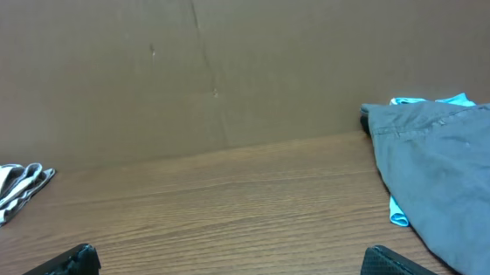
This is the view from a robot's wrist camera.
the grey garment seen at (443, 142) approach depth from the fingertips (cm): 30.2
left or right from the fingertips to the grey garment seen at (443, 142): right
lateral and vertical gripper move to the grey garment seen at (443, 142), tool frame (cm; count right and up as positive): [30.2, -7.7]
